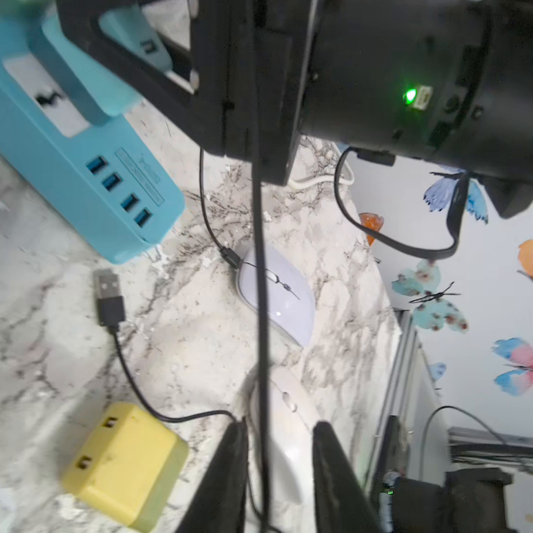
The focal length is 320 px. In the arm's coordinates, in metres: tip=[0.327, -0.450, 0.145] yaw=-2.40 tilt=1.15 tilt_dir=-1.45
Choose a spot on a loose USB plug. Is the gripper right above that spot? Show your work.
Loose USB plug: at (108, 292)
Where the gripper would land: (84, 414)
Gap right in the picture ~ 0.000 m
Gap up in the picture ~ 0.059 m
Picture right, in the arm's axes = (cos(yaw), sin(yaw)) = (cos(-2.40), sin(-2.40)) = (-0.737, -0.675)
Picture up, in the arm's axes = (-sin(yaw), cos(yaw)) = (0.675, -0.737)
Move = gap right * picture right + gap up * picture up = 0.000 * (-0.737, -0.675) + 0.059 * (0.675, -0.737) = (0.040, -0.043) m
New position = tip + move = (0.327, -0.450) + (0.040, -0.043) = (0.367, -0.493) m
Length of the move = sqrt(0.040**2 + (-0.043)**2) = 0.059 m
Lined up (within 0.02 m)? 0.059 >= 0.02, so no
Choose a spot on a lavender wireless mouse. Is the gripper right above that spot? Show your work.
Lavender wireless mouse: at (277, 297)
Where the gripper would land: (84, 414)
Gap right in the picture ~ 0.131 m
Gap up in the picture ~ 0.078 m
Picture right, in the arm's axes = (cos(yaw), sin(yaw)) = (cos(-2.40), sin(-2.40)) = (-0.737, -0.675)
Picture up, in the arm's axes = (-sin(yaw), cos(yaw)) = (0.675, -0.737)
Move = gap right * picture right + gap up * picture up = 0.131 * (-0.737, -0.675) + 0.078 * (0.675, -0.737) = (-0.044, -0.146) m
New position = tip + move = (0.327, -0.450) + (-0.044, -0.146) = (0.283, -0.596) m
Length of the move = sqrt((-0.044)**2 + (-0.146)**2) = 0.152 m
Lined up (within 0.02 m)? 0.152 >= 0.02, so no
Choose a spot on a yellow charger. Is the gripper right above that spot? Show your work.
Yellow charger: at (125, 460)
Where the gripper would land: (84, 414)
Gap right in the picture ~ 0.011 m
Gap up in the picture ~ -0.019 m
Picture right, in the arm's axes = (cos(yaw), sin(yaw)) = (cos(-2.40), sin(-2.40)) = (-0.737, -0.675)
Picture up, in the arm's axes = (-sin(yaw), cos(yaw)) = (0.675, -0.737)
Move = gap right * picture right + gap up * picture up = 0.011 * (-0.737, -0.675) + (-0.019) * (0.675, -0.737) = (-0.021, 0.007) m
New position = tip + move = (0.327, -0.450) + (-0.021, 0.007) = (0.306, -0.443) m
Length of the move = sqrt((-0.021)**2 + 0.007**2) = 0.022 m
Lined up (within 0.02 m)? 0.022 >= 0.02, so no
